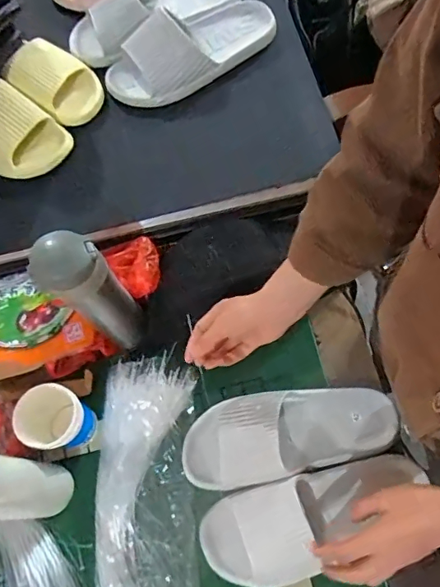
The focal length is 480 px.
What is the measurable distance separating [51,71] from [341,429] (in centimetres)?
64.4

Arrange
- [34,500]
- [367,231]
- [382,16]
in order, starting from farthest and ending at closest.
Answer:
1. [382,16]
2. [34,500]
3. [367,231]

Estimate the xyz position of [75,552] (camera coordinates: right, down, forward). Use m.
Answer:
(-0.176, 0.322, 0.594)

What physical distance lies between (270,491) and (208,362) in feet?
0.548

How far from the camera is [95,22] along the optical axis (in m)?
0.777

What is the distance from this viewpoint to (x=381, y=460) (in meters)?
0.571

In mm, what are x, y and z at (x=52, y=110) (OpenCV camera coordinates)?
(-238, -261, 732)

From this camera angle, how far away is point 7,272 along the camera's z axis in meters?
0.678

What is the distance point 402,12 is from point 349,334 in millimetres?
684

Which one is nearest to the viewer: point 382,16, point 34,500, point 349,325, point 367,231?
point 367,231

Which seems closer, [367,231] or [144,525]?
[367,231]

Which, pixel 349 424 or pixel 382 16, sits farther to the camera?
pixel 382 16

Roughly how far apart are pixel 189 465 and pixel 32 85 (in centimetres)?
56.6

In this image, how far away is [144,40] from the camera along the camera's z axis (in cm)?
73.2

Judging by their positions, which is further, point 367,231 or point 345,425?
point 345,425

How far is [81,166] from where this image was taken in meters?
0.707

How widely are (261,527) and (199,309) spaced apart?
0.967ft

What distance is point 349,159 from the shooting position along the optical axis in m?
0.413

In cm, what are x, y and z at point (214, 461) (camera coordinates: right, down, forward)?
(-0.6, 21.3, 59.4)

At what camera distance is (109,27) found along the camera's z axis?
0.778 metres

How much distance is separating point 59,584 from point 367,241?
1.750 feet

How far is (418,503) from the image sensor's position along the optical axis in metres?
0.417

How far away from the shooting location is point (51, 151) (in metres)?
0.693
